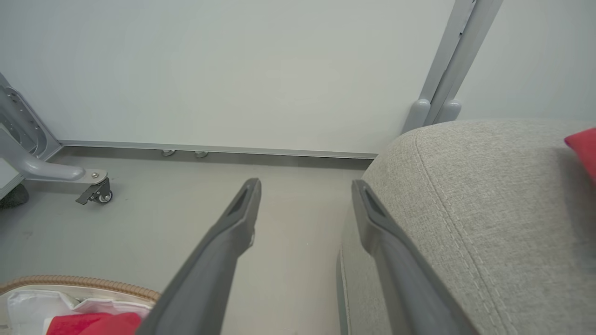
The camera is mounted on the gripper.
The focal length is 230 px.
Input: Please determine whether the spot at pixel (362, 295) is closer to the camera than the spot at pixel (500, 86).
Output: Yes
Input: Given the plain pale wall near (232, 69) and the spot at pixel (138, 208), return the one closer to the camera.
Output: I'd say the plain pale wall near (232, 69).
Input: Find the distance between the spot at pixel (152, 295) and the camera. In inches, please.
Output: Roughly 11.1 inches.
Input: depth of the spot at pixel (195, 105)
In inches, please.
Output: Its depth is about 20.8 inches.
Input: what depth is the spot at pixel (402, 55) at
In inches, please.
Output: The camera is 17.1 inches from the spot at pixel (402, 55).
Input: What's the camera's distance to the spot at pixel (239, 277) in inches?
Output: The camera is 17.6 inches from the spot at pixel (239, 277).
